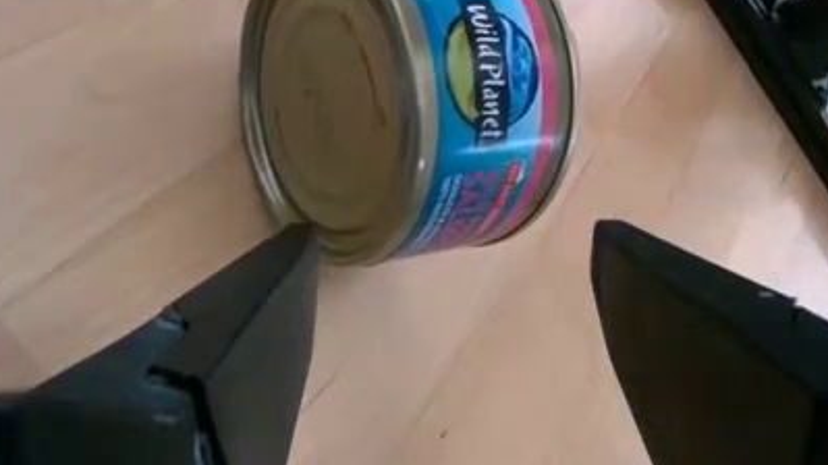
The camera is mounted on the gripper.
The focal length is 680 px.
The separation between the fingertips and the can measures 0.039 m.
